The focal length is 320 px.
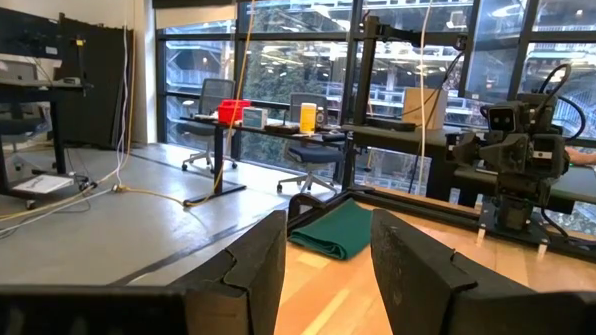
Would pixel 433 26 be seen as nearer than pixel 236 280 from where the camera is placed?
No

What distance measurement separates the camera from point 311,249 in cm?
56.0

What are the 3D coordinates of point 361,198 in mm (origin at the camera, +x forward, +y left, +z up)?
(833, -164, -80)

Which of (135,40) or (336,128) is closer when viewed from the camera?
(336,128)

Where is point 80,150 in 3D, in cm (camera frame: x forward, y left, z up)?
(424.7, 285.6, 22.3)

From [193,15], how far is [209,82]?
1139 millimetres

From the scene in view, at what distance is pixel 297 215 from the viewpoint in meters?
0.703

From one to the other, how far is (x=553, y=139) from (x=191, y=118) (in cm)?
270.8

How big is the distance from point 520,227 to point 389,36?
79.2 cm

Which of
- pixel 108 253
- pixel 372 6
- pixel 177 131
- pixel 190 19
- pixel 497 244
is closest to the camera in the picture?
pixel 497 244

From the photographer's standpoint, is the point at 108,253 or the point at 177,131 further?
the point at 177,131

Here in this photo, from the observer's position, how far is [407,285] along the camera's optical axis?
2.93 inches

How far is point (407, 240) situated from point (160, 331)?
0.060m

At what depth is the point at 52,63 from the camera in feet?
9.613

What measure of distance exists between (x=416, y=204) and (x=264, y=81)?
338.6 centimetres

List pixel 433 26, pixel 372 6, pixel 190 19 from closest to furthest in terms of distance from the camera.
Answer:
1. pixel 433 26
2. pixel 372 6
3. pixel 190 19

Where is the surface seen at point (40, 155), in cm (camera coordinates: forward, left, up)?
(350.7, 279.5, 13.0)

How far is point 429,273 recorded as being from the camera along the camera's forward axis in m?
0.064

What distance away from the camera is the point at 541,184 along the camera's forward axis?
0.610m

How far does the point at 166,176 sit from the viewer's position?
366.5 centimetres

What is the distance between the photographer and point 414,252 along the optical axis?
2.83 inches

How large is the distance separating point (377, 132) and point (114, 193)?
2.755m

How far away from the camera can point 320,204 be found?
715 mm
